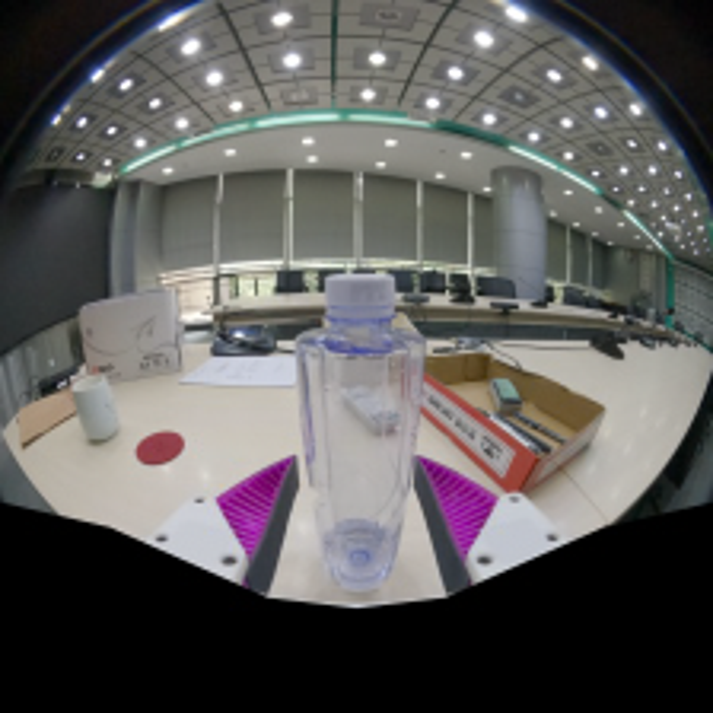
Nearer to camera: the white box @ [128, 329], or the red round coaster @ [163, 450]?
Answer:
red round coaster
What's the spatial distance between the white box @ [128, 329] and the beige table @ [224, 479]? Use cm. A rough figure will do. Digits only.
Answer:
53
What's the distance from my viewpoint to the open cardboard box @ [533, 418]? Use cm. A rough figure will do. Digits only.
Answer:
43
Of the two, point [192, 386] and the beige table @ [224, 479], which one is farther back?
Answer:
point [192, 386]
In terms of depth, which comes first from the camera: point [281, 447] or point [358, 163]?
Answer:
point [281, 447]
